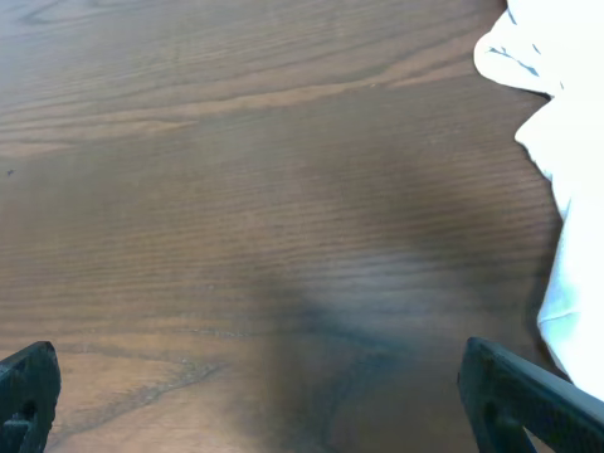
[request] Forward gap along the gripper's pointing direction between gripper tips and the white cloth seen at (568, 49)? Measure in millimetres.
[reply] roughly 183 millimetres
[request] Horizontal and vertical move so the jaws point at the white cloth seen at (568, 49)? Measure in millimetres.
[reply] 178 millimetres to the right, 66 millimetres up
